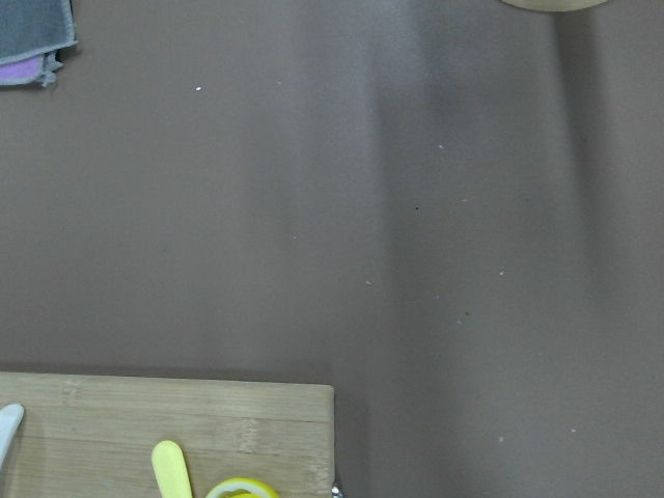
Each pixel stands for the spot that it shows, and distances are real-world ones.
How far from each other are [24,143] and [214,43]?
0.175 m

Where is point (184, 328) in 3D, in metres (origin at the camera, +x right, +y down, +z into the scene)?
(-0.108, 0.058, 0.346)

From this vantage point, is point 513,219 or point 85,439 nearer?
point 513,219

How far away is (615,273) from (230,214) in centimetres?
25.7

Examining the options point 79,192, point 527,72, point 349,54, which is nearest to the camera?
point 527,72

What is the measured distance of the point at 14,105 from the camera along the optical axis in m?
0.388

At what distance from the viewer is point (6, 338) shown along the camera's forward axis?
0.372 metres

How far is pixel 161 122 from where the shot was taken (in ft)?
1.190

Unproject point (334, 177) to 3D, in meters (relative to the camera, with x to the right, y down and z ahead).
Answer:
(0.001, -0.049, 0.334)

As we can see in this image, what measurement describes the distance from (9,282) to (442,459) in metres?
0.348

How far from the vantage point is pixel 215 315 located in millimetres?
342

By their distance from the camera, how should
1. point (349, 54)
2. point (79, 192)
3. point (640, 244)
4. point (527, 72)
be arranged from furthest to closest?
point (79, 192) → point (349, 54) → point (527, 72) → point (640, 244)

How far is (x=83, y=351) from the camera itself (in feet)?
1.178

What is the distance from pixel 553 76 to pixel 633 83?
4.8cm

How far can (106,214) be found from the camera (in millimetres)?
365

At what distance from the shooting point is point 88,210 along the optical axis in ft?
1.208

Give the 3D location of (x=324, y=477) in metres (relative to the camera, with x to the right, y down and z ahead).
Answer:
(-0.006, 0.145, 0.302)

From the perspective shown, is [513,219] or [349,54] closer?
[513,219]

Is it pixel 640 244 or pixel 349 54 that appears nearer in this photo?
pixel 640 244

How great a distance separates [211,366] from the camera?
34.0cm

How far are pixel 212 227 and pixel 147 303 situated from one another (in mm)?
74

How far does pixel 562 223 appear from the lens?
0.305m

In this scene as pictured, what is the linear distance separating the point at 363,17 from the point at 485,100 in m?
0.105
